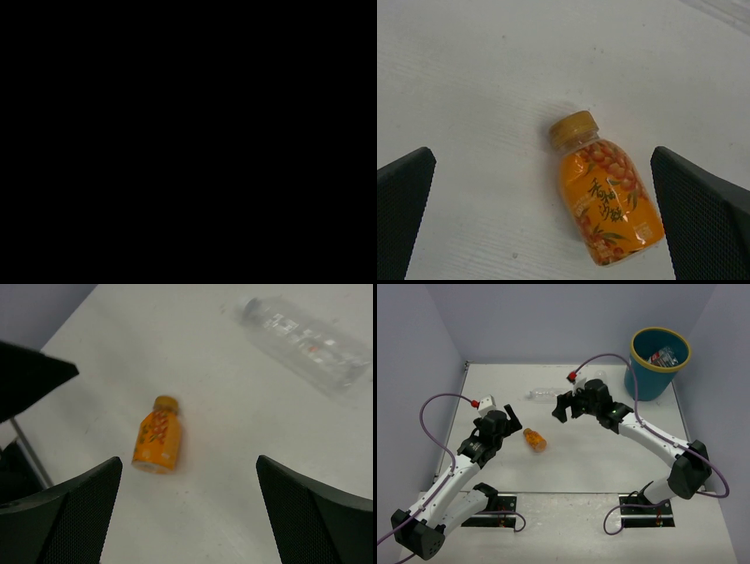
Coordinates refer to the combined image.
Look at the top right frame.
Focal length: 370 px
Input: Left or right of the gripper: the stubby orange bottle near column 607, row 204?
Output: With the gripper as reference, the stubby orange bottle near column 607, row 204 sits to the right.
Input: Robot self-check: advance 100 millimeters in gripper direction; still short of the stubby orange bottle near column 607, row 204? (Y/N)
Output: N.
